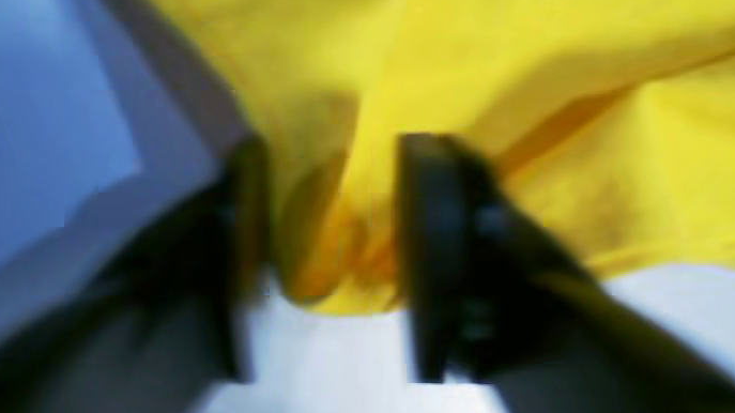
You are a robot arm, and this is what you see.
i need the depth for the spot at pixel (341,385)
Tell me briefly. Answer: Estimated at 5.8 inches.
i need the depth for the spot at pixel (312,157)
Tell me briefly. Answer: Estimated at 4.8 inches.
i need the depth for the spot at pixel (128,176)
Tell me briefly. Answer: Estimated at 4.8 inches.
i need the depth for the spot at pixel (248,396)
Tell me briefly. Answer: Estimated at 5.5 inches.
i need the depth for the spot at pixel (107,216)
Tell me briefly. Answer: Estimated at 4.7 inches.
